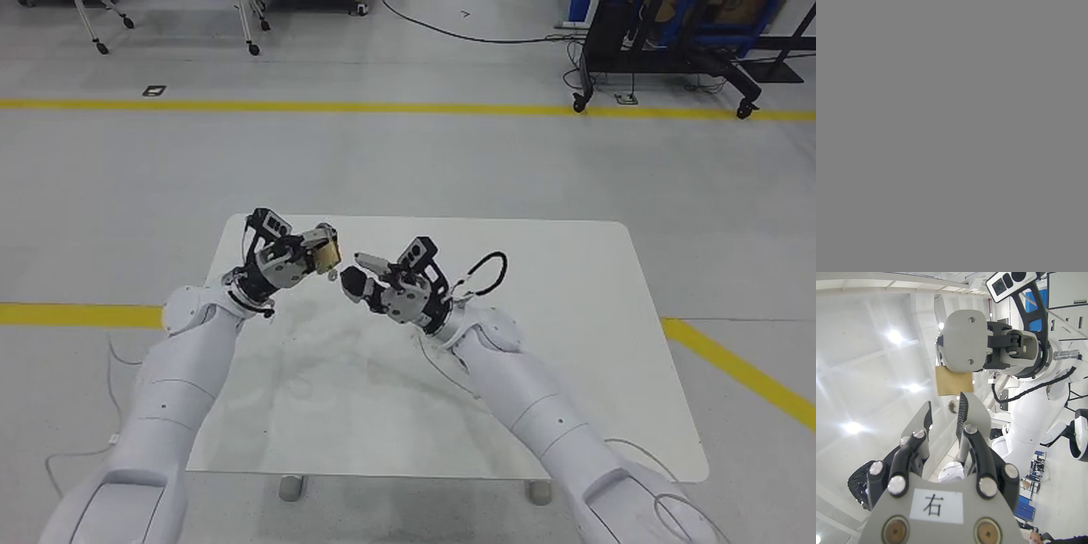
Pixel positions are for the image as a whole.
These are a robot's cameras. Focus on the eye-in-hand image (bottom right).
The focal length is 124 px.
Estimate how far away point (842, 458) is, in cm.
253.4
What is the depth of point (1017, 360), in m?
0.135
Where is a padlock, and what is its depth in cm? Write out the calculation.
Location: (953, 384)
Opposite edges: (935, 381), (972, 379)
Span in the image = sqrt((972 - 935)^2 + (381 - 379)^2) = 37 px
Real span: about 4.0 cm
Depth = focal length * real span / span in the image = 124 * 4.0 / 37 = 13.4 cm
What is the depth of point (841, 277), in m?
1.704
